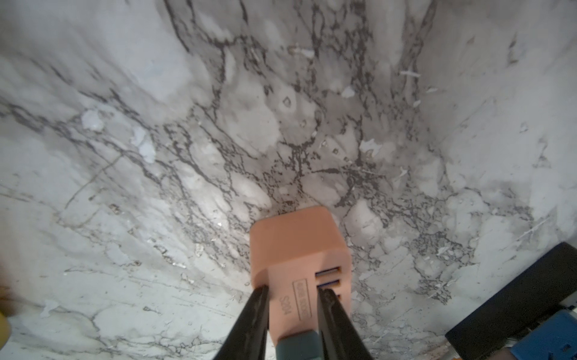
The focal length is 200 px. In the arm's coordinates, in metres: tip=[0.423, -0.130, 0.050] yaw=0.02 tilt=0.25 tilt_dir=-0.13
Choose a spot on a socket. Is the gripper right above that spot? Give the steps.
Socket: at (296, 246)
Spot straight below the gripper: (289, 291)
Error right in the image ~ 0.005 m
Error up in the image ~ 0.019 m
Image right, in the arm's axes = (cos(yaw), sin(yaw)) = (cos(0.02), sin(0.02)) = (1.000, 0.020)
Image up, in the arm's axes = (-sin(yaw), cos(yaw)) = (-0.020, 1.000)
Move = error right * image right + error up * image up = 0.005 * (1.000, 0.020) + 0.019 * (-0.020, 1.000) = (0.005, 0.019) m
New position = tip + move = (0.423, -0.130) + (0.005, 0.019) = (0.428, -0.111) m
Distance to move = sqrt(0.005**2 + 0.019**2) = 0.01965 m
Lined up (within 0.02 m)? 0.01965 < 0.02, so yes
